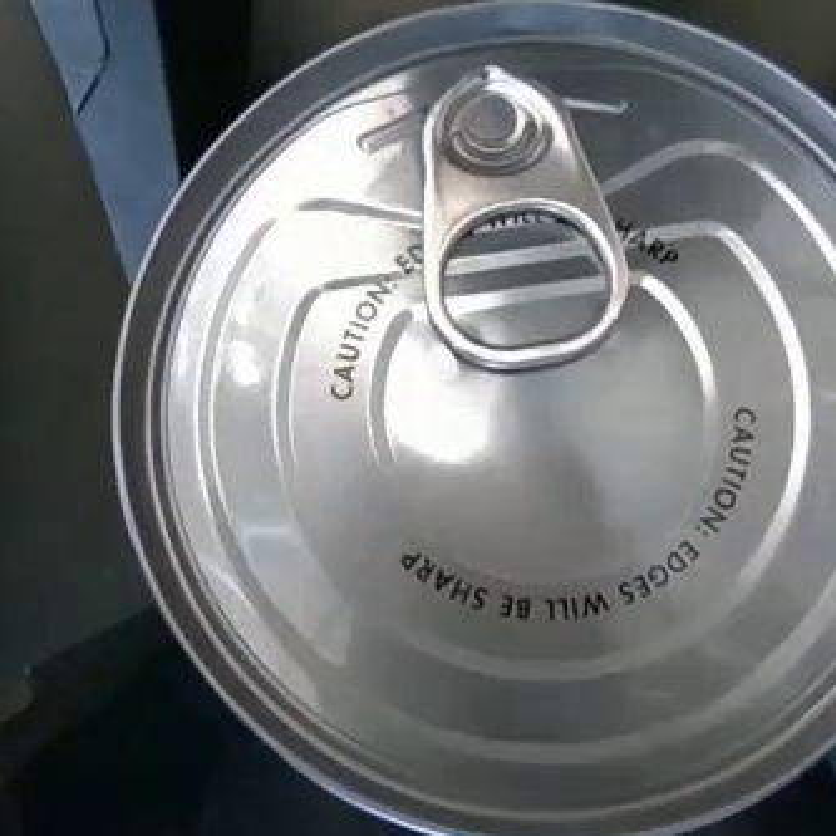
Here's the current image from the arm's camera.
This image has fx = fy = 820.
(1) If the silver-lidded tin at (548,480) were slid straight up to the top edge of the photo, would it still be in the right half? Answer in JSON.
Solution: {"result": "yes"}
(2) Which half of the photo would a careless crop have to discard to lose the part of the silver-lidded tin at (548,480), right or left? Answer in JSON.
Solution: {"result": "right"}
